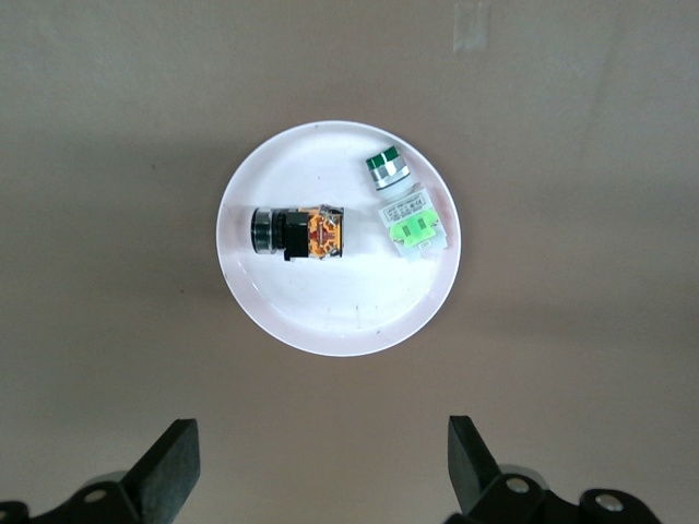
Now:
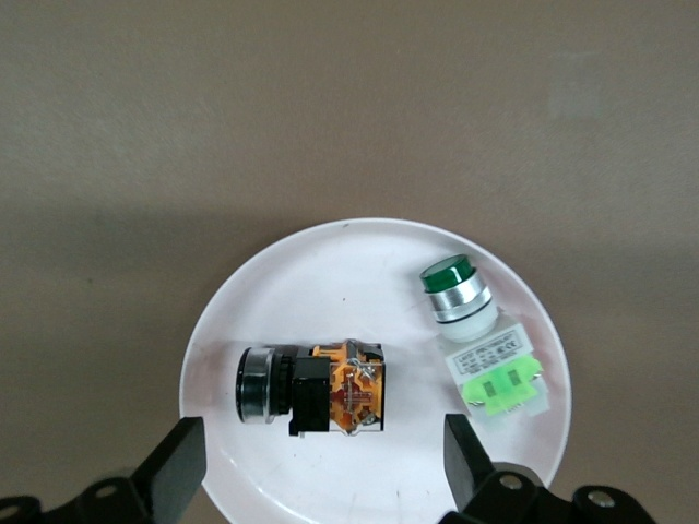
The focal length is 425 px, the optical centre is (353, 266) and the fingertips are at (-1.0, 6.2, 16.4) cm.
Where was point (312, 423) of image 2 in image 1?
[298, 251]
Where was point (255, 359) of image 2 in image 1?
[261, 214]
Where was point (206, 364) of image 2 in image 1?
[232, 219]
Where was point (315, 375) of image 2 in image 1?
[299, 223]
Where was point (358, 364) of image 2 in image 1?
[325, 215]
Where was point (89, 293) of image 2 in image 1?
[153, 175]
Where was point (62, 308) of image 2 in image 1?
[136, 185]
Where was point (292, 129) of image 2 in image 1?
[281, 60]
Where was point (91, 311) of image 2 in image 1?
[155, 187]
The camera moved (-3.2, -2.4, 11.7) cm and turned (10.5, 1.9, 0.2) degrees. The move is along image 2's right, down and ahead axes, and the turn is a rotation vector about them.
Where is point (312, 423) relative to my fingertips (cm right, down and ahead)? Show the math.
Same point in image 1: (298, 251)
Lens distortion: small
Without the rotation = (298, 251) rotated by (-10.5, -1.9, -0.2) degrees = (283, 330)
Shift in y = 330 - 423 = -93 px
Pixels from centre = 330 - 266 = 64 px
Depth = (focal length * move down - pixels from centre * move ahead) / shift = (425 * (-2.4) - 64 * 11.7) / (-93) = (-1020 - 748.8) / (-93) = -1768.8 / (-93) = 19.0 cm
Right of the camera = (x - centre x) * depth / focal length = (312 - 353) * 19.0 / 425 = -1.8 cm
Down from the camera = (y - centre y) * depth / focal length = (423 - 266) * 19.0 / 425 = 7.0 cm
From the fingertips = (right, down, depth) - fingertips = (-1.8, 7.0, 19.0) - (-1.0, 6.2, 16.4) = (-0.8, 0.8, 2.6) cm
Would the fingertips close on that exact spot? no
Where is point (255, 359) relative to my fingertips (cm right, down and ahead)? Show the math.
Same point in image 1: (261, 214)
Lens distortion: small
Without the rotation = (261, 214) rotated by (-10.5, -1.9, -0.2) degrees = (247, 292)
Shift in y = 292 - 359 = -67 px
Pixels from centre = 292 - 266 = 26 px
Depth = (focal length * move down - pixels from centre * move ahead) / shift = (425 * (-2.4) - 26 * 11.7) / (-67) = (-1020 - 304.2) / (-67) = -1324.2 / (-67) = 19.8 cm
Right of the camera = (x - centre x) * depth / focal length = (255 - 353) * 19.8 / 425 = -4.6 cm
Down from the camera = (y - centre y) * depth / focal length = (359 - 266) * 19.8 / 425 = 4.3 cm
From the fingertips = (right, down, depth) - fingertips = (-4.6, 4.3, 19.8) - (-1.0, 6.2, 16.4) = (-3.6, -1.9, 3.4) cm
Would the fingertips close on that exact spot? no
